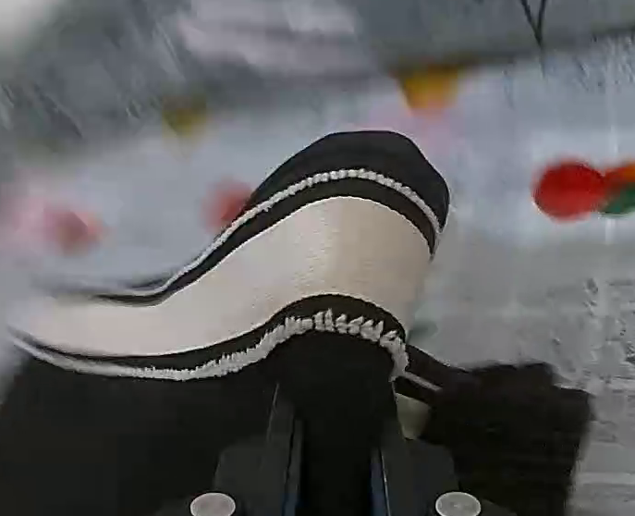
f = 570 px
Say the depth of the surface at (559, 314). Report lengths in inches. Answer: 9.0 in or so.
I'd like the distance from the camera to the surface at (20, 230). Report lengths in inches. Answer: Depth: 23.2 in.
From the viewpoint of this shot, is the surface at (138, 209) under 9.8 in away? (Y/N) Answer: N
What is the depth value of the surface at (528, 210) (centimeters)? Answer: 28.4 cm.
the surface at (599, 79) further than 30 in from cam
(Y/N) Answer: N
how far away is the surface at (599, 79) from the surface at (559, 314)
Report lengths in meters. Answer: I'd say 0.181 m.
